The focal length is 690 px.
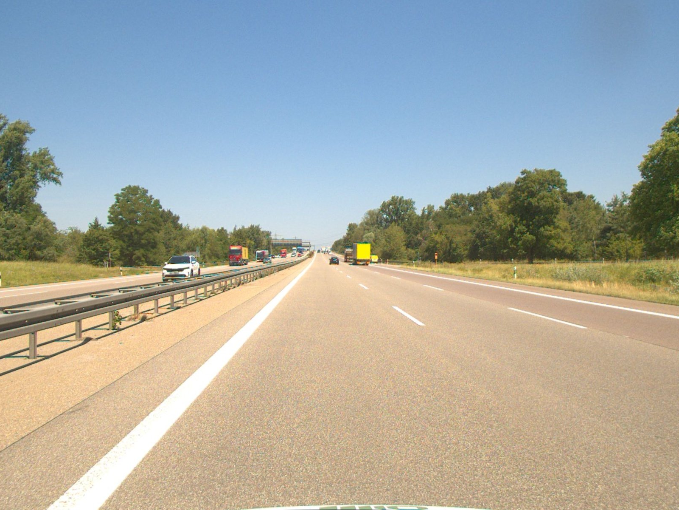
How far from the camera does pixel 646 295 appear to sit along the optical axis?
27617 millimetres

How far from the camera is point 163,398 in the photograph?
7390 mm

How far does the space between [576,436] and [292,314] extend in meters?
12.7

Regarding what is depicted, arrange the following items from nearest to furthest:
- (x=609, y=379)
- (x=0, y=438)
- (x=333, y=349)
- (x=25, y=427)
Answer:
(x=0, y=438)
(x=25, y=427)
(x=609, y=379)
(x=333, y=349)

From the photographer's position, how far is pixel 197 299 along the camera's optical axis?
79.5ft

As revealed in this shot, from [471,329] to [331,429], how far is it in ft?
30.1

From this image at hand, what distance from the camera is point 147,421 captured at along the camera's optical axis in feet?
20.6

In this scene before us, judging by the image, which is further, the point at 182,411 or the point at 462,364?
the point at 462,364

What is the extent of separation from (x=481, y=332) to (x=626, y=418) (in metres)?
7.63

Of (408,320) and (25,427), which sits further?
(408,320)

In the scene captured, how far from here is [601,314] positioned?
19.3 metres

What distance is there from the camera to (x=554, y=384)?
8330 mm

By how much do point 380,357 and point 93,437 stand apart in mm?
5440

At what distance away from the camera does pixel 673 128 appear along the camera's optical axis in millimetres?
53605

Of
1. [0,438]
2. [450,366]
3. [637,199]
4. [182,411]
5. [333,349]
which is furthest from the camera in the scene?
[637,199]

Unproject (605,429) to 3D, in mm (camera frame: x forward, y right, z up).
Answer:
(6149, 2379, -1490)

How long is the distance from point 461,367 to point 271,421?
402 centimetres

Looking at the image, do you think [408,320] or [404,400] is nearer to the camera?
[404,400]

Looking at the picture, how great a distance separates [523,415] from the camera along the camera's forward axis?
22.0 ft

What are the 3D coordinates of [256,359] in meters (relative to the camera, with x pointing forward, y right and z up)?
(10.17, -1.24, -1.48)

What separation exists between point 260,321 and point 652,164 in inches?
1775

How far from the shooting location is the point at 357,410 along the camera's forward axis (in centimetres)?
687

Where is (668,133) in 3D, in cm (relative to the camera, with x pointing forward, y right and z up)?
(5226, 2507, 883)
